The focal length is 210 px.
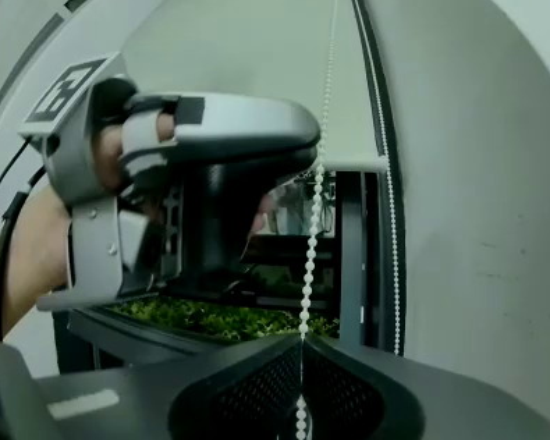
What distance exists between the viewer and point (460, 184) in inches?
4.76

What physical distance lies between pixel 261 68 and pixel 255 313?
0.722 metres

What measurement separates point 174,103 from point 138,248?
0.073m

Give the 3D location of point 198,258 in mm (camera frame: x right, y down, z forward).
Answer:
(-49, 24, 132)

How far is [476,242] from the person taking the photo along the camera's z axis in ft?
0.322

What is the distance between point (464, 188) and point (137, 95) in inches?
8.36

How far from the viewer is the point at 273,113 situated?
0.346ft

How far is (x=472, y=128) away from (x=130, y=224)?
0.211 metres

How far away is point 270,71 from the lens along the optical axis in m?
0.299

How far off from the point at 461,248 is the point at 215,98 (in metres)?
0.184

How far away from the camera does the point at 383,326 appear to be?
0.720ft

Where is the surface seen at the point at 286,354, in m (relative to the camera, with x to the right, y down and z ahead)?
(0.004, 0.062, 0.087)

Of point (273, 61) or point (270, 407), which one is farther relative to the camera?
point (273, 61)

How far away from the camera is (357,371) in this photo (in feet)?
0.200

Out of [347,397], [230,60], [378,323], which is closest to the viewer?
[347,397]

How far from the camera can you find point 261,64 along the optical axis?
1.019 feet

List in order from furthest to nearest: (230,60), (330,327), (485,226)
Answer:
(330,327), (230,60), (485,226)

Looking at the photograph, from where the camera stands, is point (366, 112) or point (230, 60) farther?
point (230, 60)

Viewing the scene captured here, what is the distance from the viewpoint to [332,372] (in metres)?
0.074

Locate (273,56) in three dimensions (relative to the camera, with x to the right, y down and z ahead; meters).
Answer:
(-0.011, -0.275, 0.312)

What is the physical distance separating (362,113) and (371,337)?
29.9cm

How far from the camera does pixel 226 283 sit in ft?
2.245

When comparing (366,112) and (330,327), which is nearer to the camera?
(366,112)
